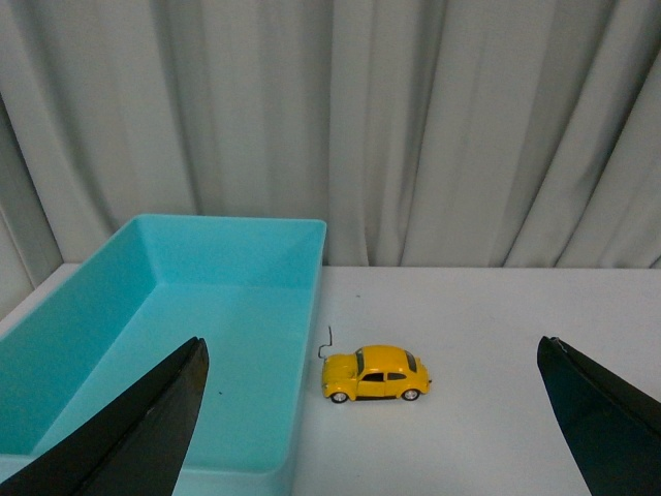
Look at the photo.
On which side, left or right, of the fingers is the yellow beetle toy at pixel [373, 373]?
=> right
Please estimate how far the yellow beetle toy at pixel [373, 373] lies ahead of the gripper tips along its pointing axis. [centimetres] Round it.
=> 20
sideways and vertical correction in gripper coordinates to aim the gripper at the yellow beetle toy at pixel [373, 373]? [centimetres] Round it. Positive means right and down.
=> 3, 22
